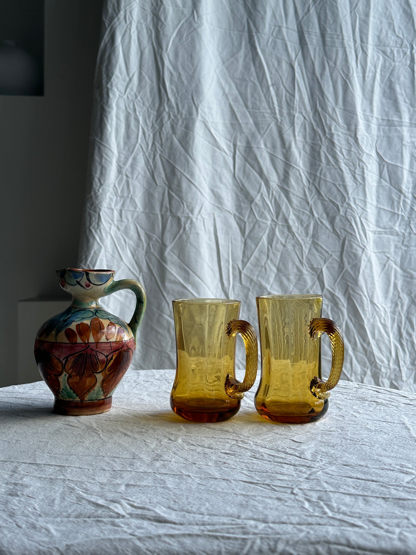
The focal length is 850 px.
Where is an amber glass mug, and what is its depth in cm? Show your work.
Position in the image: (295, 358)
Edge pixels: (294, 294), (295, 422)
Apparent size = √((295 − 294)² + (422 − 294)²) = 128 px
Real size ≈ 13.0 cm
Distance = focal length × real size / apparent size = 850 × 13.0 / 128 = 86.3 cm
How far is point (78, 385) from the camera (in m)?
0.89
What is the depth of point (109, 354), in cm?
89.3
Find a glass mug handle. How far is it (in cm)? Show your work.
Position in the image: (337, 355)
Edge pixels: (327, 398), (328, 318)
Apparent size = √((328 − 327)² + (398 − 318)²) = 80 px
Real size ≈ 8.1 cm
Distance = focal length × real size / apparent size = 850 × 8.1 / 80 = 86.1 cm
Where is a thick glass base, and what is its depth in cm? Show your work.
Position in the image: (293, 415)
Edge pixels: (260, 415), (325, 413)
Apparent size = √((325 − 260)² + (415 − 413)²) = 65 px
Real size ≈ 6.6 cm
Distance = focal length × real size / apparent size = 850 × 6.6 / 65 = 86.3 cm
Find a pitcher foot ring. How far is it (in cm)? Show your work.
Position in the image: (82, 407)
Edge pixels: (53, 408), (111, 406)
Apparent size = √((111 − 53)² + (408 − 406)²) = 58 px
Real size ≈ 6.2 cm
Distance = focal length × real size / apparent size = 850 × 6.2 / 58 = 90.9 cm
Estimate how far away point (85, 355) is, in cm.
88.2
